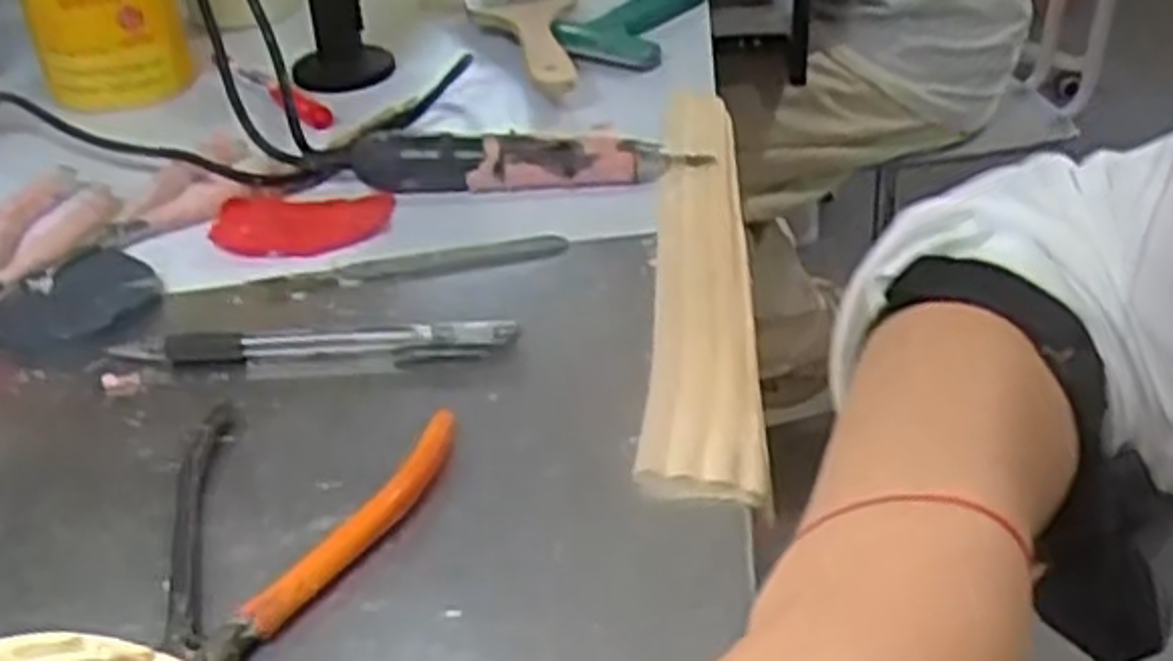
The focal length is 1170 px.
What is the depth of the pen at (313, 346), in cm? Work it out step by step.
Opposite edges: (108, 354), (517, 339)
Real size across the line of sight ≈ 15.8 cm
Apparent size = √((517 − 108)² + (354 − 339)²) = 409 px
Distance from the camera = focal length × real size ÷ apparent size = 1170 × 15.8 ÷ 409 = 45.2 cm
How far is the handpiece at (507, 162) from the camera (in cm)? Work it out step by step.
Opposite edges: (346, 162), (711, 162)
Real size across the line of sight ≈ 17.5 cm
Apparent size = 711 − 346 = 365 px
Distance from the camera = focal length × real size ÷ apparent size = 1170 × 17.5 ÷ 365 = 56.1 cm
